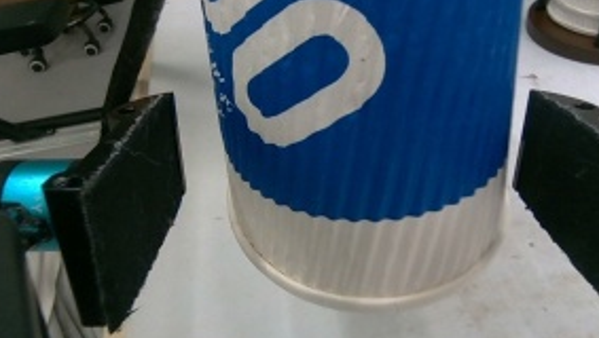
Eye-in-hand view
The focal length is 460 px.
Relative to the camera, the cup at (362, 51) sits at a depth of 8 centimeters.
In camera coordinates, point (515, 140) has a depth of 25 centimeters.
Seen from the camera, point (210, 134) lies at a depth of 30 centimeters.
